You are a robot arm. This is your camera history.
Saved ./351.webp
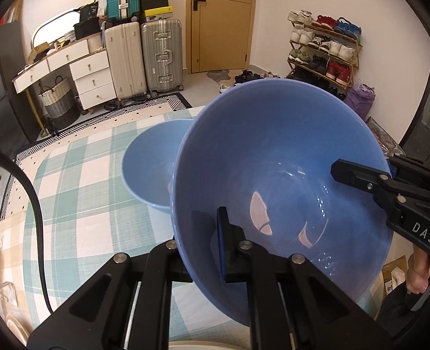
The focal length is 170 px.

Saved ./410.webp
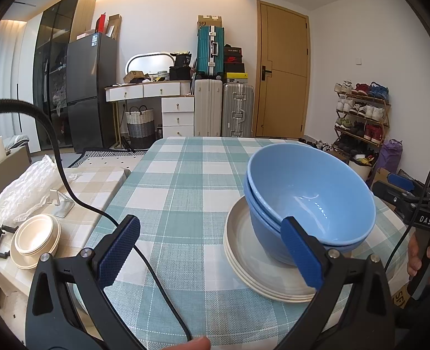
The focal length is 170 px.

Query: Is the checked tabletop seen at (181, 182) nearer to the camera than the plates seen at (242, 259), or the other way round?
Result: the plates
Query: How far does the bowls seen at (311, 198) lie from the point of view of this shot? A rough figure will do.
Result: about 230 mm
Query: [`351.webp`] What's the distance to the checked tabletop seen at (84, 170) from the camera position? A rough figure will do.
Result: about 330 mm
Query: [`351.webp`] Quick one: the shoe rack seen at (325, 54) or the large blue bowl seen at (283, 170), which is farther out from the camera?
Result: the shoe rack
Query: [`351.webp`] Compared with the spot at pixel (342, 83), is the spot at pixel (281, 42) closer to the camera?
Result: no
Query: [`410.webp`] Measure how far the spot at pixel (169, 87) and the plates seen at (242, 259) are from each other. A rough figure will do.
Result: about 1993 mm
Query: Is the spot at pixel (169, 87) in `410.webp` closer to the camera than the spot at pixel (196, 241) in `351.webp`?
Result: no
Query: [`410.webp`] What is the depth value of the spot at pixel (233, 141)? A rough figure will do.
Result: about 745 mm
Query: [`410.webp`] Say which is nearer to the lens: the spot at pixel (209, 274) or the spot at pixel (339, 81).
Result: the spot at pixel (209, 274)
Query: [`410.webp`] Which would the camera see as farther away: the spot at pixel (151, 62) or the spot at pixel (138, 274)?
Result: the spot at pixel (151, 62)
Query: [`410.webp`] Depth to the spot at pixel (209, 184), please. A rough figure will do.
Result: about 422 mm
